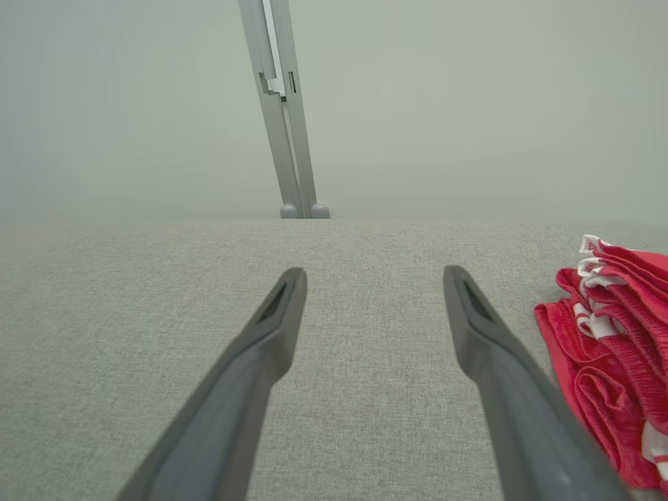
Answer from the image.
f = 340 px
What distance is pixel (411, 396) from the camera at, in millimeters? 226
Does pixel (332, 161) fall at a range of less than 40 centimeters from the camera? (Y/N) N
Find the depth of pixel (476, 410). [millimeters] 214
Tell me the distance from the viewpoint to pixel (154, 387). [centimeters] 25.3
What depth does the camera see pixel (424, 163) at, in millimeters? 669
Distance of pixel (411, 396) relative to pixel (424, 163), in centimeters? 53.2
